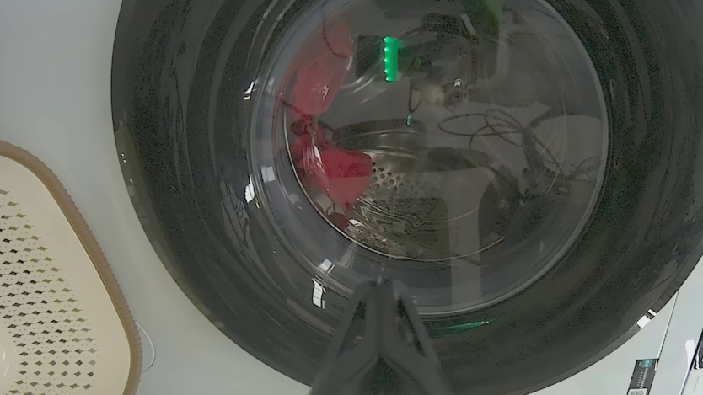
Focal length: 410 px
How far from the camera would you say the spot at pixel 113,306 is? about 419 millimetres
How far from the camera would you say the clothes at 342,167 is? about 412 millimetres
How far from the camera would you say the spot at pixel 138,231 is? about 401 millimetres
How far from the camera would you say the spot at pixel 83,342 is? about 429 millimetres
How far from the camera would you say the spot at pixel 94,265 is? about 402 millimetres
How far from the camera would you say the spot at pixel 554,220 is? about 347 millimetres
